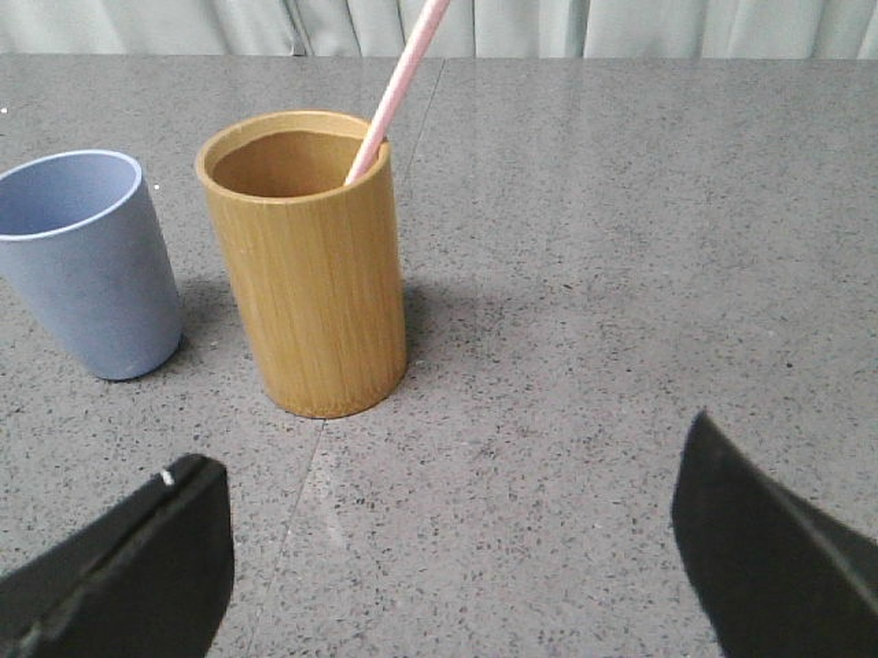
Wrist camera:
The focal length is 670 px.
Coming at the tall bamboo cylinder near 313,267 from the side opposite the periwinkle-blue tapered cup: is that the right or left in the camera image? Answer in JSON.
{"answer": "right"}
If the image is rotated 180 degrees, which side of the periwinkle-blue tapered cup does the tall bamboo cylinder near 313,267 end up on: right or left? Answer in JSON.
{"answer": "left"}
